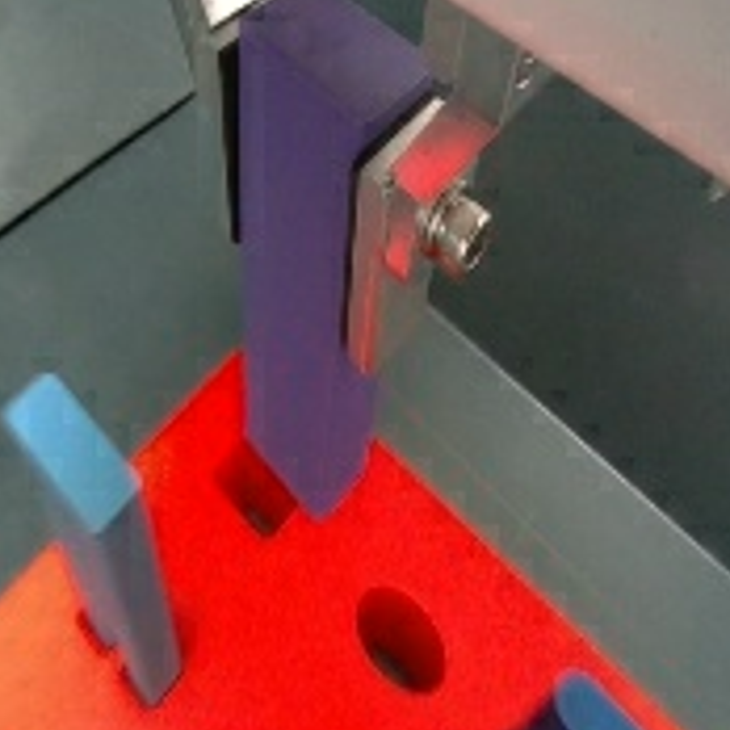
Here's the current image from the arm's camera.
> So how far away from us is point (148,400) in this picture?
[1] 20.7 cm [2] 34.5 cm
[2] 34.5 cm
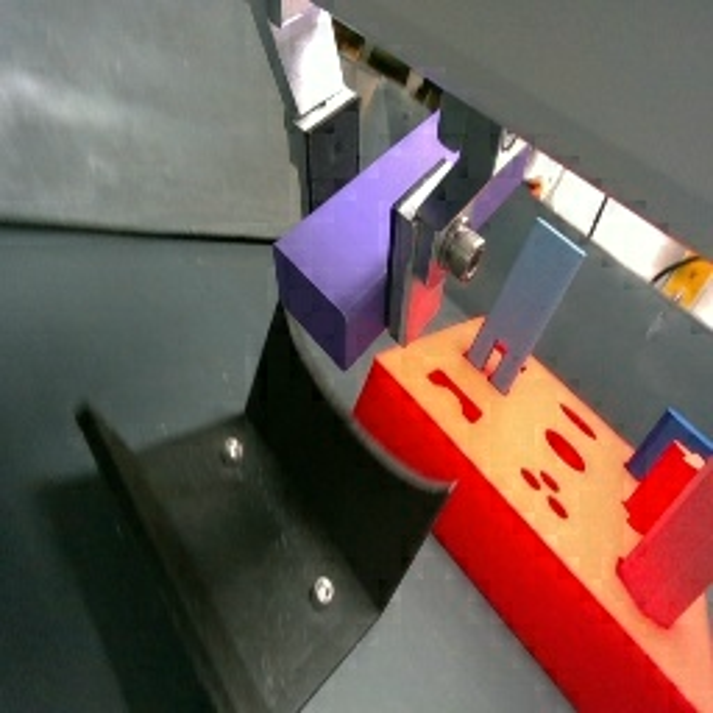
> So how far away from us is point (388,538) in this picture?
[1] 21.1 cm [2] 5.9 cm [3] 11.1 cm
[1] 21.1 cm
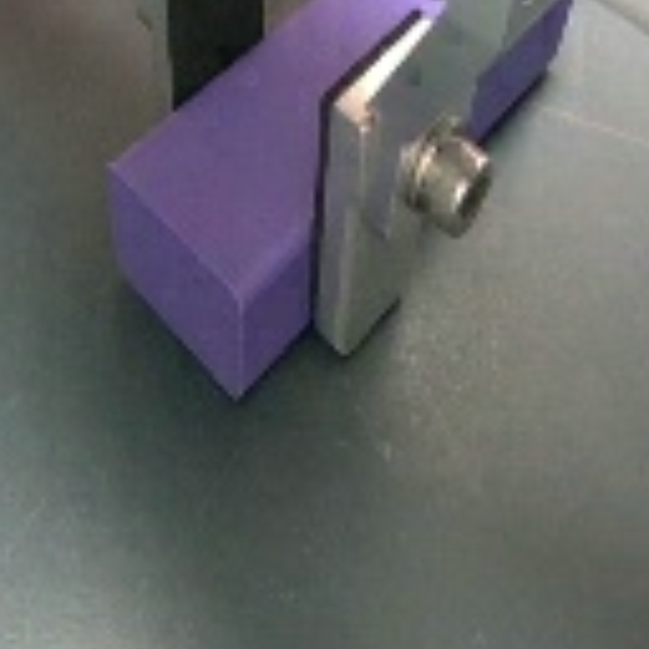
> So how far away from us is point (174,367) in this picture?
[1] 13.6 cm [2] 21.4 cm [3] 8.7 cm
[1] 13.6 cm
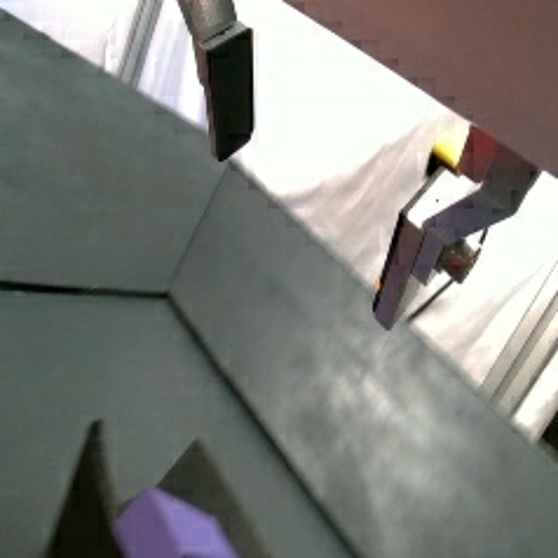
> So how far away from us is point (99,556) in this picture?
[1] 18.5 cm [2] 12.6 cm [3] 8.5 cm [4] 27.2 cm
[1] 18.5 cm
